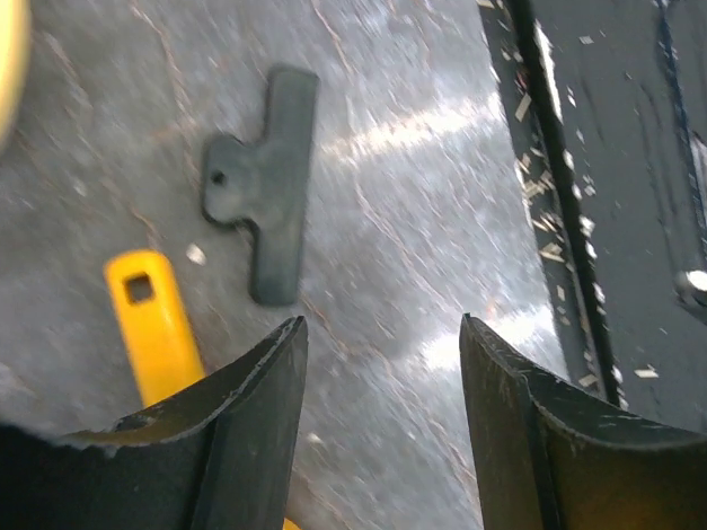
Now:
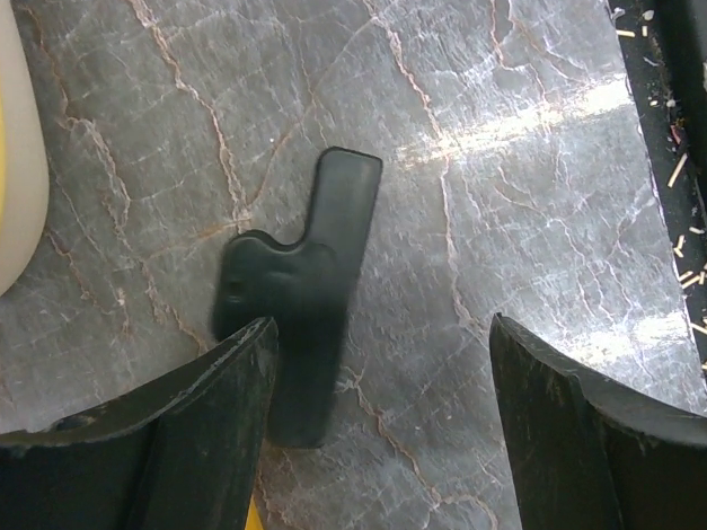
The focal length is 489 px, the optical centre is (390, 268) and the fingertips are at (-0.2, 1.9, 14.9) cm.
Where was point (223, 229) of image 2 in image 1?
[171, 132]
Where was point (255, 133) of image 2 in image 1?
[199, 56]
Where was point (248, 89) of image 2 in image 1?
[193, 19]
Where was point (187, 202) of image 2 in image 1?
[140, 109]
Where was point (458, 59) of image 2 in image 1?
[361, 9]
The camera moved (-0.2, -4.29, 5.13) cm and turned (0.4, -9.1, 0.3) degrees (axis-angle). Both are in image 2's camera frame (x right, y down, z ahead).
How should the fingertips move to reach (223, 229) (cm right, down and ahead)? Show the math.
Same point in image 1: (171, 132)
Lens distortion: small
Corrected for the turn = (171, 132) rotated by (-0.4, 9.1, -0.3) degrees = (258, 144)
Disparity in y = 144 - 229 = -85 px
Pixels from centre = 144 - 268 = -124 px
Depth = (focal length · move down - pixels from centre · move ahead) / disparity = (489 · (-4.29) - (-124) · 5.13) / (-85) = (-2097.81 - (-636.12)) / (-85) = -1461.69 / (-85) = 17.2 cm
Right of the camera = (x - centre x) · depth / focal length = (223 - 390) · 17.2 / 489 = -5.9 cm
Down from the camera = (y - centre y) · depth / focal length = (229 - 268) · 17.2 / 489 = -1.4 cm
From the fingertips = (right, down, depth) - fingertips = (-5.9, -1.4, 17.2) - (-0.2, 1.9, 14.9) = (-5.7, -3.3, 2.3) cm
Between the fingers? no
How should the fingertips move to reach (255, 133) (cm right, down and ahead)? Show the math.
Same point in image 1: (199, 56)
Lens distortion: small
Corrected for the turn = (199, 56) rotated by (-0.4, 9.1, -0.3) degrees = (283, 71)
Disparity in y = 71 - 133 = -62 px
Pixels from centre = 71 - 268 = -197 px
Depth = (focal length · move down - pixels from centre · move ahead) / disparity = (489 · (-4.29) - (-197) · 5.13) / (-62) = (-2097.81 - (-1010.61)) / (-62) = -1087.2 / (-62) = 17.5 cm
Right of the camera = (x - centre x) · depth / focal length = (255 - 390) · 17.5 / 489 = -4.8 cm
Down from the camera = (y - centre y) · depth / focal length = (133 - 268) · 17.5 / 489 = -4.8 cm
From the fingertips = (right, down, depth) - fingertips = (-4.8, -4.8, 17.5) - (-0.2, 1.9, 14.9) = (-4.6, -6.7, 2.6) cm
Between the fingers? no
